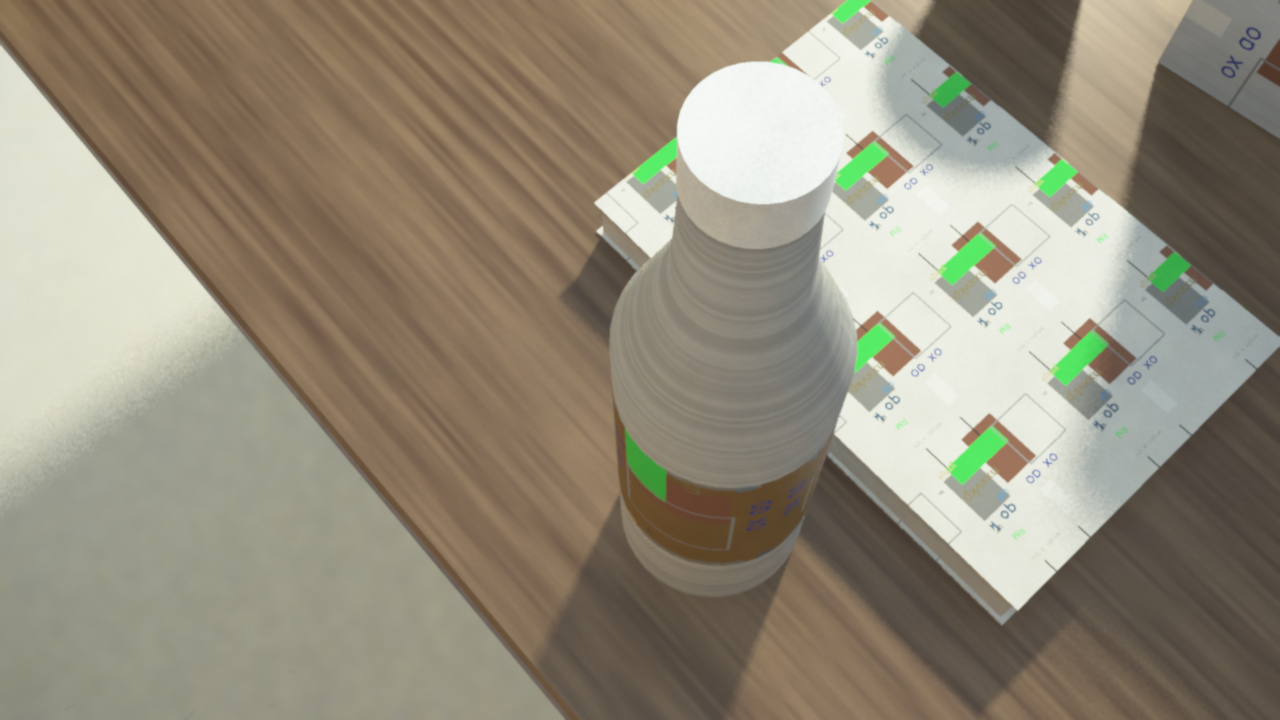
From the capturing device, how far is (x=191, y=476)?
115.5 centimetres

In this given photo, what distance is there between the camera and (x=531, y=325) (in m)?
0.49

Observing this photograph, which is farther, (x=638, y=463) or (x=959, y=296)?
(x=959, y=296)

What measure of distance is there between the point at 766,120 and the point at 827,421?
99 mm

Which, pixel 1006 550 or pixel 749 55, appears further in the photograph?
pixel 749 55

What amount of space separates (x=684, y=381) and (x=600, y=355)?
177 mm

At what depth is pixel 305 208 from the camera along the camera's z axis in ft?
1.67

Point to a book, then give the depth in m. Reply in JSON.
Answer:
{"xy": [986, 315], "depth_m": 0.466}

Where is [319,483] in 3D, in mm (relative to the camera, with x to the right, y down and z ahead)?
(-266, 102, 1151)

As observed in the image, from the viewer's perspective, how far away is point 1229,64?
0.51m

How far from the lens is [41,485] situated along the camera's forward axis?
3.782 feet

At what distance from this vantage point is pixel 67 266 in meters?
1.23

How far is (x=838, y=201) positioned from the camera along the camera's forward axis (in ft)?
1.59

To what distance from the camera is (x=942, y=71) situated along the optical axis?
50.4cm

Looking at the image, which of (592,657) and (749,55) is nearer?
(592,657)

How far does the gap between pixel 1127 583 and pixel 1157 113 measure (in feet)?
0.60

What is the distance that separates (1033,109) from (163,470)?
856 mm

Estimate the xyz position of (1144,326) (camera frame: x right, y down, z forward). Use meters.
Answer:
(0.168, -0.011, 0.464)
